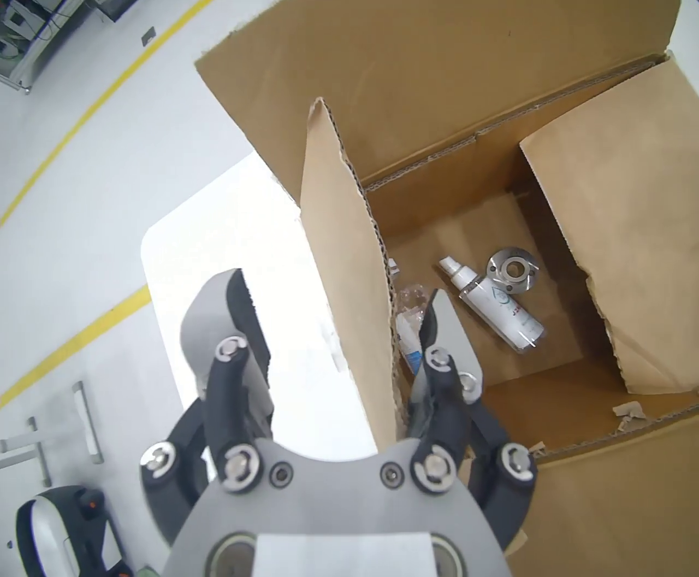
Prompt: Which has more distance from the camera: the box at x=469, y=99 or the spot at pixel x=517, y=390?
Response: spot at pixel x=517, y=390

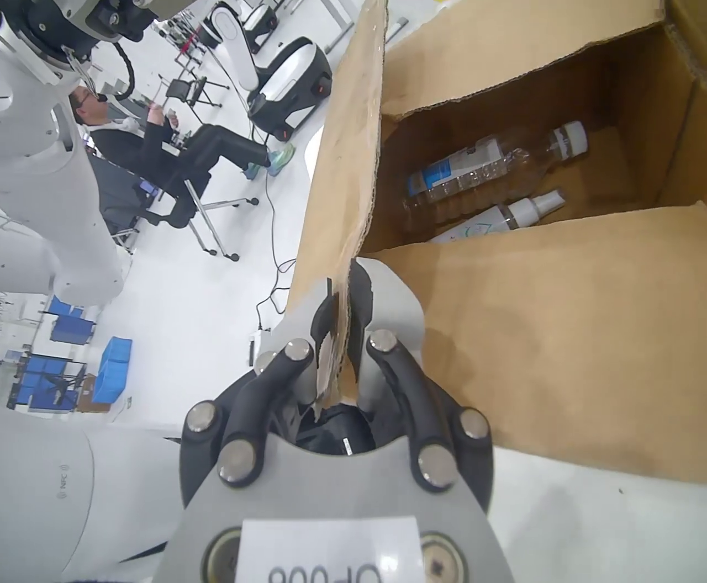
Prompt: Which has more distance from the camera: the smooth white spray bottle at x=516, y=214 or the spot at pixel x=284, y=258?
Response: spot at pixel x=284, y=258

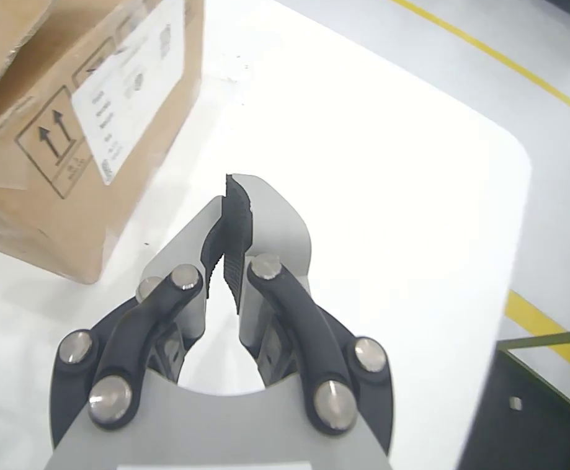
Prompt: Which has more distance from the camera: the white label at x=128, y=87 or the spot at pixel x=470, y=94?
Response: spot at pixel x=470, y=94

